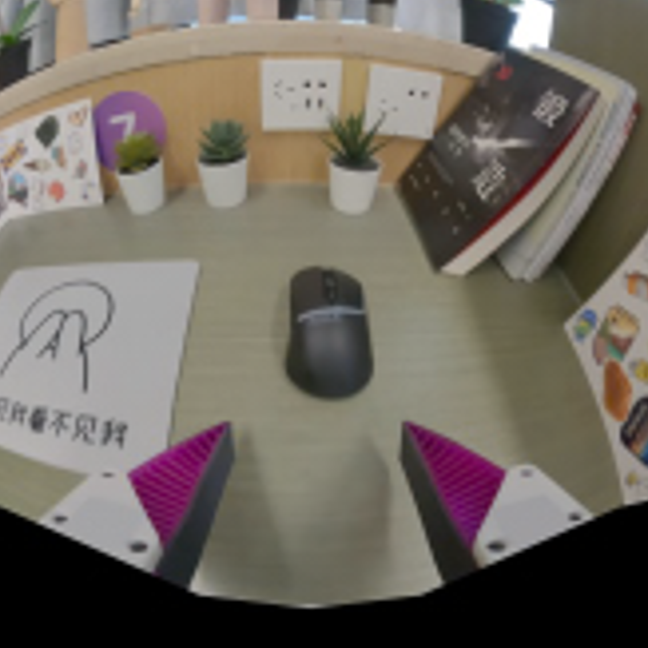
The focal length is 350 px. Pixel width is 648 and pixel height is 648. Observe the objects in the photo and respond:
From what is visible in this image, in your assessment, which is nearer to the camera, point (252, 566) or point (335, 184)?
point (252, 566)

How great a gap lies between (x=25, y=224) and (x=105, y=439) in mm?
383

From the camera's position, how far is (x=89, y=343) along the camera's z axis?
237 millimetres

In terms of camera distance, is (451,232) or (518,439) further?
(451,232)

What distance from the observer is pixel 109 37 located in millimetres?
402

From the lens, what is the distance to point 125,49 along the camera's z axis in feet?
0.79

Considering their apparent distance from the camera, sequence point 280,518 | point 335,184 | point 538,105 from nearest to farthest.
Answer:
1. point 280,518
2. point 538,105
3. point 335,184

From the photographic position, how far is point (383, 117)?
32.8cm

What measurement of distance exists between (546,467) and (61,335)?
0.40 metres

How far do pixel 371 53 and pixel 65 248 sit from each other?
0.41 metres

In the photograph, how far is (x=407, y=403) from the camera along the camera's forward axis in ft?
0.76

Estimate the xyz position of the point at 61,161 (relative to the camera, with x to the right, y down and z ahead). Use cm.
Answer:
(-34.6, -20.6, 31.9)

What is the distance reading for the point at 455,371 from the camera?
9.83 inches

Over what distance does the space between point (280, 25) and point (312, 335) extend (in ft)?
1.02

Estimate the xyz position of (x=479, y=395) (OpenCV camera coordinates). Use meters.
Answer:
(0.115, 0.055, 0.237)

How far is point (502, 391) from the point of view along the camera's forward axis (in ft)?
0.78

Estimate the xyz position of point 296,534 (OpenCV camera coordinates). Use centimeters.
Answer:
(-1.4, 12.1, 17.2)

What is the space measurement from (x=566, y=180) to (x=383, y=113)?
214 millimetres

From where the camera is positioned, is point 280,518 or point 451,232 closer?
point 280,518

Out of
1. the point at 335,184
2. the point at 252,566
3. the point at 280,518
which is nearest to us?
the point at 252,566

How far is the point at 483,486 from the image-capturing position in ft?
0.32

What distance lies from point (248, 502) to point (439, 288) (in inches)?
9.36

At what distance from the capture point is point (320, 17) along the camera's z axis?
29.8 cm
